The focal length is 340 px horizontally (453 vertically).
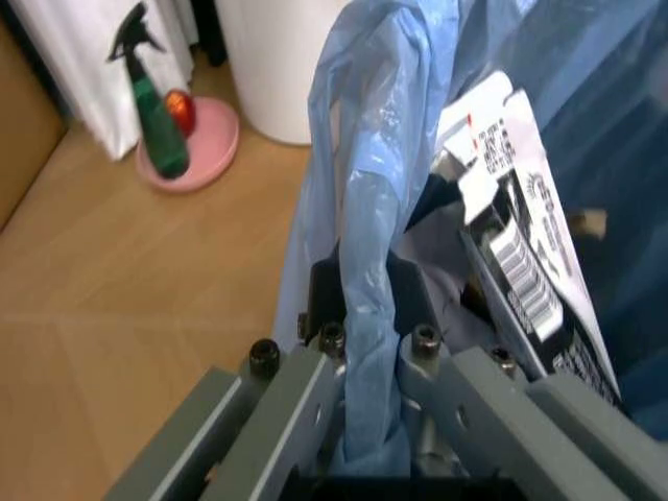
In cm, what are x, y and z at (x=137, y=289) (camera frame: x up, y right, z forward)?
(-4.6, -32.2, 56.1)

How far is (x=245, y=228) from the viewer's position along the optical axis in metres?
0.61

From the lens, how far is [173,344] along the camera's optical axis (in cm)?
50.6

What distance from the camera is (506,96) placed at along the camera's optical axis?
6.33 inches

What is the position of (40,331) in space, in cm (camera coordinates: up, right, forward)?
(-9.4, -46.3, 53.5)

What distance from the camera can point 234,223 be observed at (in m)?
0.62

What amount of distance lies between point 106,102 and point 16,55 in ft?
0.52

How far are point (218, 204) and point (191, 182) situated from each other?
0.06 meters

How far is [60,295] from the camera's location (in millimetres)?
562

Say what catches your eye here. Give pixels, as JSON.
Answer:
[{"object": "printed carton", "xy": [517, 262]}]

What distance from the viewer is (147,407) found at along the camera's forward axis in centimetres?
46.3

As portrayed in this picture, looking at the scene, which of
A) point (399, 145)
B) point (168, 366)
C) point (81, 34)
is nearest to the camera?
point (399, 145)

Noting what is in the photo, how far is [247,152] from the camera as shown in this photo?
0.71m

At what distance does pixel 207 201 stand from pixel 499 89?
577mm

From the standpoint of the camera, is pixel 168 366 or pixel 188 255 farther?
pixel 188 255

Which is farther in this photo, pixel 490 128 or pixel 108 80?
pixel 108 80

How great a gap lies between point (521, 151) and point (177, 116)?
0.63 meters

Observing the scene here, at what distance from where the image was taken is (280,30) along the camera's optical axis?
1.782 feet
